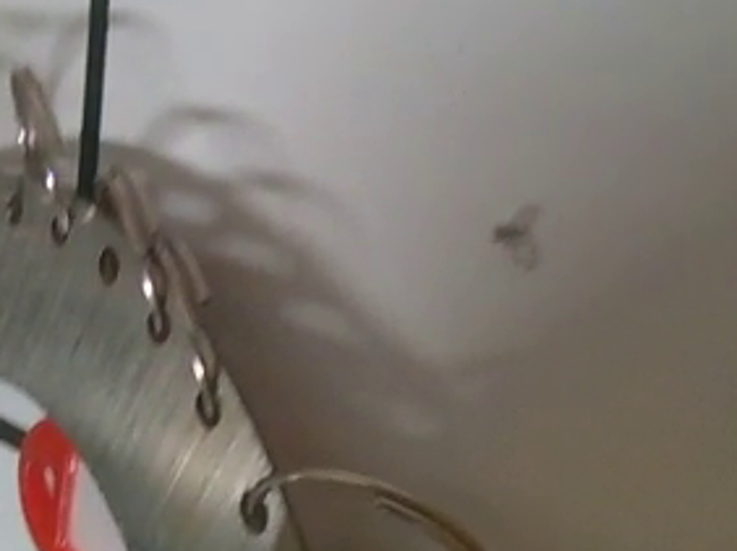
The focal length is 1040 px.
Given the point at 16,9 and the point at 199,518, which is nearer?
the point at 199,518

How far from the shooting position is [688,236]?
84 millimetres

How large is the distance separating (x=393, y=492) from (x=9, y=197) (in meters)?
0.065

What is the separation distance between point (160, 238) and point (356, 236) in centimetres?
2.6

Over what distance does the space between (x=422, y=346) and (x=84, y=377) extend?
0.044 m

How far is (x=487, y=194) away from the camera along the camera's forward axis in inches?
3.74

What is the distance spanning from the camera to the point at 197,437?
10.8 centimetres

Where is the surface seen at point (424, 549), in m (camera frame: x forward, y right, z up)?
(0.102, 0.005, -0.027)

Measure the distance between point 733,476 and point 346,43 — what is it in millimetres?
54

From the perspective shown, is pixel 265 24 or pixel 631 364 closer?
pixel 631 364

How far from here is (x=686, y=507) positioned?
86 millimetres

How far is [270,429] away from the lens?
114 mm

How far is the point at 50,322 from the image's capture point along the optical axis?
126 mm

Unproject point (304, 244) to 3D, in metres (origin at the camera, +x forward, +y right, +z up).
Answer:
(0.109, -0.007, 0.003)

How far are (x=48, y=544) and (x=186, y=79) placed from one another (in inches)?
2.61

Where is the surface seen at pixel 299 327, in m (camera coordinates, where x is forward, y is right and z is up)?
(0.110, -0.007, -0.006)

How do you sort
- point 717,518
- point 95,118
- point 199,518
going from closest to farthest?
point 717,518, point 199,518, point 95,118

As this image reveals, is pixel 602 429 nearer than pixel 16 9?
Yes

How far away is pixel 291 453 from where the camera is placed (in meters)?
0.112

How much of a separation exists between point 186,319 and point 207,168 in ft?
0.062

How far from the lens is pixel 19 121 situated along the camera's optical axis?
0.453 ft

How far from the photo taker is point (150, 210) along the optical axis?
0.122 meters

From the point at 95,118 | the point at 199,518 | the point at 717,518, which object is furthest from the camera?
the point at 95,118
